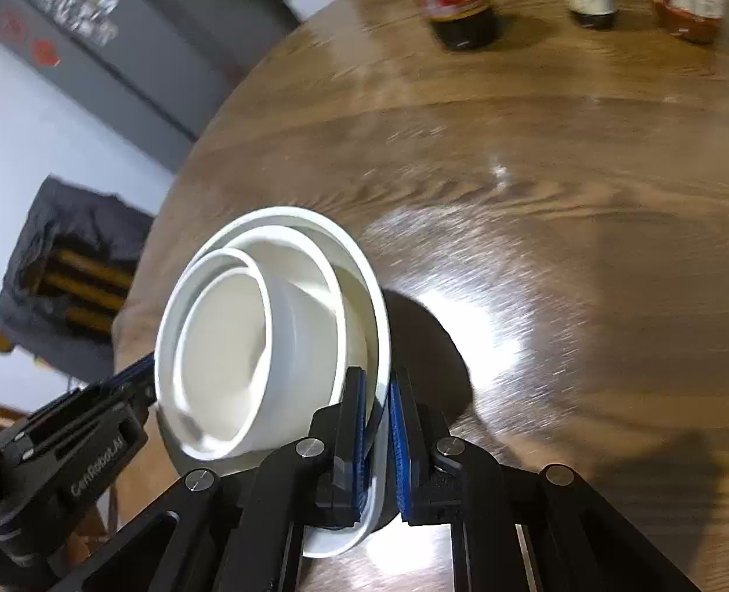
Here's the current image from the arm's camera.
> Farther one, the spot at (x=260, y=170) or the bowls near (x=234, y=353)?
spot at (x=260, y=170)
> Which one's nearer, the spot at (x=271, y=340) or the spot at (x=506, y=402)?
spot at (x=271, y=340)
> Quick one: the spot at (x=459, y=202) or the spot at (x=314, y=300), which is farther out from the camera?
spot at (x=459, y=202)
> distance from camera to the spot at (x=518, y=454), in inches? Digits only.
5.7
